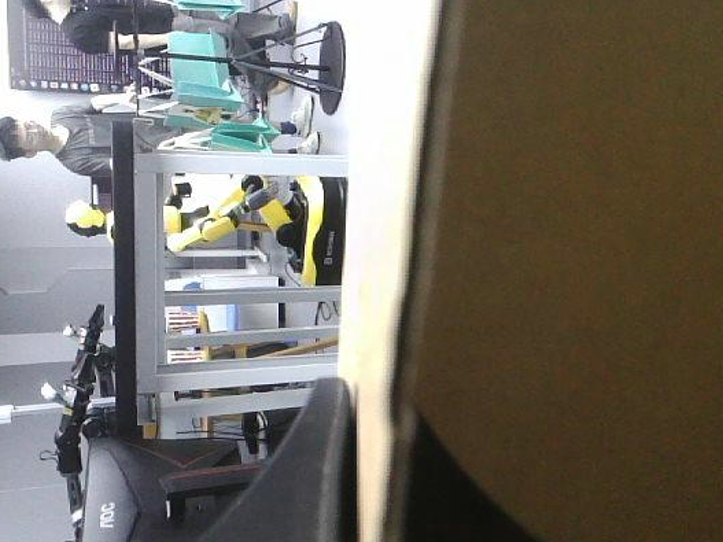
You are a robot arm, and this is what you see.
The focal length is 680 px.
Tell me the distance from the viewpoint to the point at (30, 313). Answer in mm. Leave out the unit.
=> 4625
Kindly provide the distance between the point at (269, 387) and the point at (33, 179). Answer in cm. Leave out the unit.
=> 308.8
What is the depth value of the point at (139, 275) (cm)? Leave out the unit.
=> 184.3
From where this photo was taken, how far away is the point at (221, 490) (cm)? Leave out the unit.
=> 168.3
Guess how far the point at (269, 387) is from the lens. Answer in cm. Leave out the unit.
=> 215.6
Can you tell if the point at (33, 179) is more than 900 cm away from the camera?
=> no
